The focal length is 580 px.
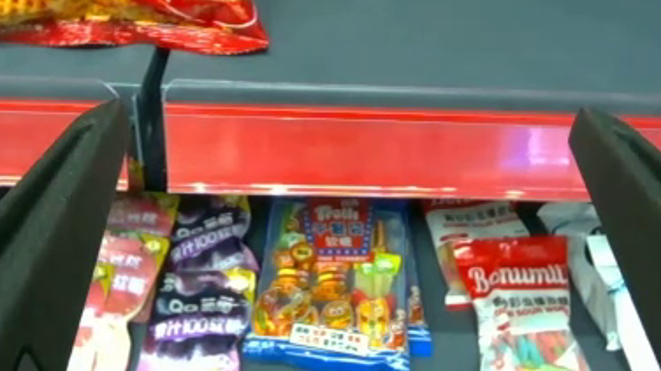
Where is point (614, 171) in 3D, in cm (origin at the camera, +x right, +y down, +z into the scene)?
(5.3, -0.3, 11.0)

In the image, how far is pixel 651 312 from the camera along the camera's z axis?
0.10 m

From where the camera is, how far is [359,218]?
55.2 cm

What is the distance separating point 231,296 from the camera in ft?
1.68

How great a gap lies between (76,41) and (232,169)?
0.08 metres

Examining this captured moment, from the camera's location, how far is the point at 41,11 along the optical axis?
215mm

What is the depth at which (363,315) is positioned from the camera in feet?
1.62

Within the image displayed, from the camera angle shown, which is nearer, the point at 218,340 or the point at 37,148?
the point at 37,148

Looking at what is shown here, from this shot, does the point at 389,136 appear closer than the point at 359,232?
Yes

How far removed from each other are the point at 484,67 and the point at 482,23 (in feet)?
0.12

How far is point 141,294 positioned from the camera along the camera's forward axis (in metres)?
0.51

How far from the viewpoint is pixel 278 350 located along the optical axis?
18.61 inches

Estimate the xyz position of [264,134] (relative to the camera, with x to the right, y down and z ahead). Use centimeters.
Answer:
(-2.4, -1.9, 21.4)

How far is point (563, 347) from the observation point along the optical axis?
1.654 ft

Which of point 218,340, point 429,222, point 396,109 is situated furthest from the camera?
point 429,222

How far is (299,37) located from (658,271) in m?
0.17

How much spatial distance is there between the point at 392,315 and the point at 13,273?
0.44 meters

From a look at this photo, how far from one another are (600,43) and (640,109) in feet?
0.13

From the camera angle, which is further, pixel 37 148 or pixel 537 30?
pixel 537 30

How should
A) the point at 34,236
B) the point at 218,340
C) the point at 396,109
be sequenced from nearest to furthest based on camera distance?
the point at 34,236 → the point at 396,109 → the point at 218,340

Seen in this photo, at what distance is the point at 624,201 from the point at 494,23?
0.17 metres

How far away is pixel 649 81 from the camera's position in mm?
230

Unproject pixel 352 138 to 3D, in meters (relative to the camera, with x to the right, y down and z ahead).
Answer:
(0.008, -0.017, 0.216)
